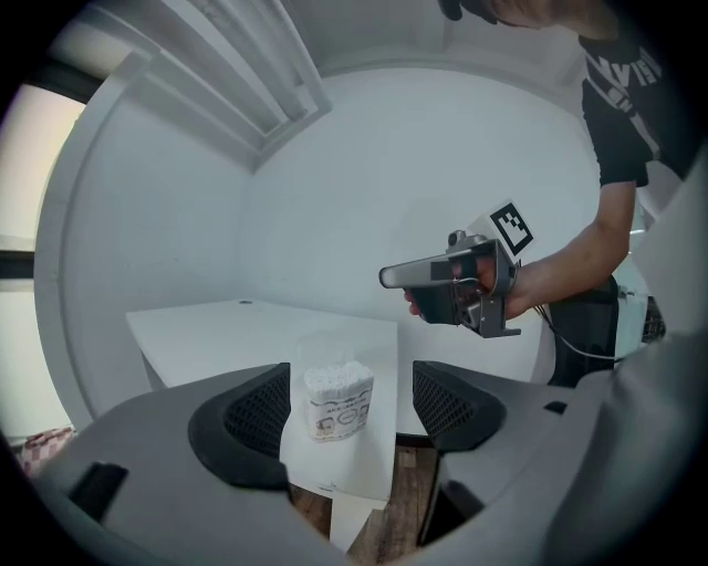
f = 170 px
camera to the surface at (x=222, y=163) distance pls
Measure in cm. Depth: 68.8 centimetres.
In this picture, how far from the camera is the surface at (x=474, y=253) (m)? The depth is 0.158 metres.
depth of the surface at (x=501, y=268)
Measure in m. 0.141 metres, roughly.
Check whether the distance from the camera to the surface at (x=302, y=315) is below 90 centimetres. Yes.
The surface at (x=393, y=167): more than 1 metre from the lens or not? No.
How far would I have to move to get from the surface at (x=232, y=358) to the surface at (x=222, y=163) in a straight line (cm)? Just about 108.0 centimetres.
